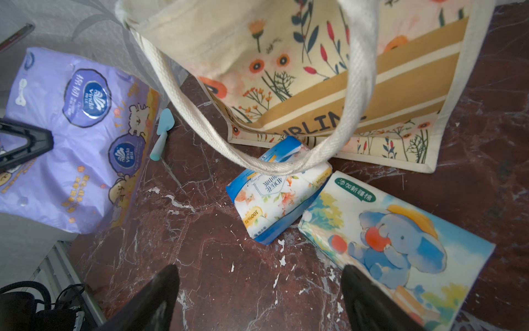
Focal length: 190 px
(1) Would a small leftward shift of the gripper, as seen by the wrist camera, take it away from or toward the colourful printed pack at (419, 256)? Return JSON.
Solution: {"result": "away from"}
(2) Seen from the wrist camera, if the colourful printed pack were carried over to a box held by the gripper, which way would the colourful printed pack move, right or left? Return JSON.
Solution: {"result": "left"}
